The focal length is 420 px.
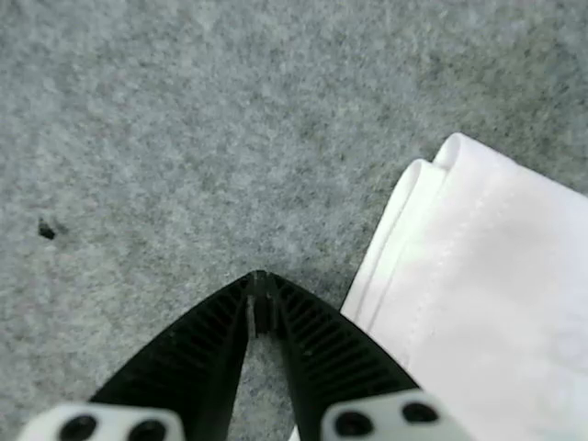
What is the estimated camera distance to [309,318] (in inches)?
4.13

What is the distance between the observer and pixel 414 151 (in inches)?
4.71

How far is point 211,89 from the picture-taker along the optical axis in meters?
0.116

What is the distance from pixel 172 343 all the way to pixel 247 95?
68mm

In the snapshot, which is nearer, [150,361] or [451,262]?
[150,361]

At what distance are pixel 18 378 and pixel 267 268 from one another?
0.083 meters

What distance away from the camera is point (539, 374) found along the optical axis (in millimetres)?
128

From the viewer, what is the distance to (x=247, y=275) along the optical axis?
0.122m

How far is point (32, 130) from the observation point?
0.116 meters

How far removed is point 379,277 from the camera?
122 millimetres

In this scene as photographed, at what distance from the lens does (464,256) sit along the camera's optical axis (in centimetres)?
12.2

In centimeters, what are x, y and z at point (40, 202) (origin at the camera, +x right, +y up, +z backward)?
(-6.9, 0.4, -11.9)

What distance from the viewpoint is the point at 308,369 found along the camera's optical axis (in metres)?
0.089

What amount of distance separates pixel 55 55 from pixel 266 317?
92mm

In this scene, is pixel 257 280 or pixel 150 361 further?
pixel 257 280

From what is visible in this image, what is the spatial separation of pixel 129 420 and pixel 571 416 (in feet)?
0.440

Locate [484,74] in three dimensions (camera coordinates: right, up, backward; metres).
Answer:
(0.056, 0.039, -0.117)

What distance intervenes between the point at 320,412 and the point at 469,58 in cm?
9.9

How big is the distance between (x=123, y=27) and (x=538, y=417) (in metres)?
0.168

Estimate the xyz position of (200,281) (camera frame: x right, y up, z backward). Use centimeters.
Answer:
(-2.4, -2.0, -12.4)
